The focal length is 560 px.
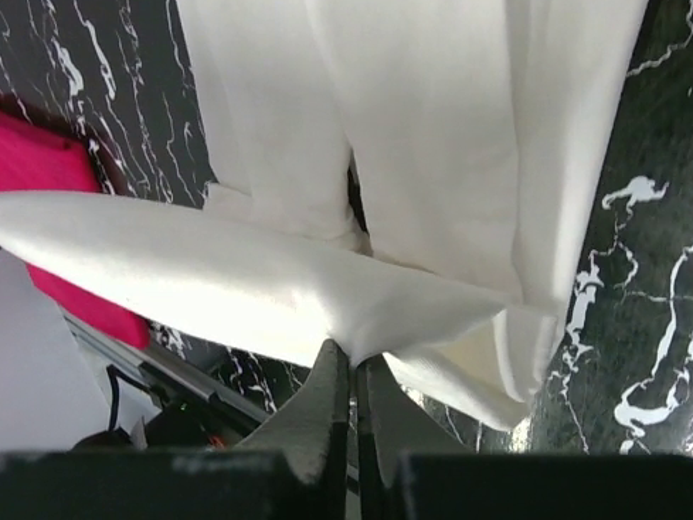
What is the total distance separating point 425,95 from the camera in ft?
0.737

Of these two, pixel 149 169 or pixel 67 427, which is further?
pixel 67 427

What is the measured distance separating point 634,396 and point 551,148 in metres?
0.121

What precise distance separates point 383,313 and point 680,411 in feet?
0.549

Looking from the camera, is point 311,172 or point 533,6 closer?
point 533,6

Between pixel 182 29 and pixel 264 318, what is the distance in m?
0.216

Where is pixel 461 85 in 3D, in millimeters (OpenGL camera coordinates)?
(44, 66, -213)

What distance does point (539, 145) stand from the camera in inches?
8.07

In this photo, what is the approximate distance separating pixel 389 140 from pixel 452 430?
0.618ft

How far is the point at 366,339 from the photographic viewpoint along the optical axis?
13.5 cm

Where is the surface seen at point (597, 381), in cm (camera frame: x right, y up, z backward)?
(11.6, -5.6, -25.1)

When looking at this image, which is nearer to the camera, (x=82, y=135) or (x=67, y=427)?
(x=82, y=135)

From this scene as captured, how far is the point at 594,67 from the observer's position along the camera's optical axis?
18.0 centimetres

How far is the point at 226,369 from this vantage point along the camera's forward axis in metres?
0.521

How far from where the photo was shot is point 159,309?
0.682ft

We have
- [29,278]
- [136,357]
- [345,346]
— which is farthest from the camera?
[29,278]

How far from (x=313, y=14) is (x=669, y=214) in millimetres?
164

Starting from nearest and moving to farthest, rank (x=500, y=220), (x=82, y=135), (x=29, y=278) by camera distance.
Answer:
(x=500, y=220) → (x=82, y=135) → (x=29, y=278)

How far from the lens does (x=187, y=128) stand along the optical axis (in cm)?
36.4

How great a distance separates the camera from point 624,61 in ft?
0.580

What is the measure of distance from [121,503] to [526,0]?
19.5cm

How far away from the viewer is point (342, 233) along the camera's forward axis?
0.289 meters

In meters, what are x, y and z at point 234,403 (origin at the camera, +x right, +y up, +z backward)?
(-0.111, -0.142, -0.547)
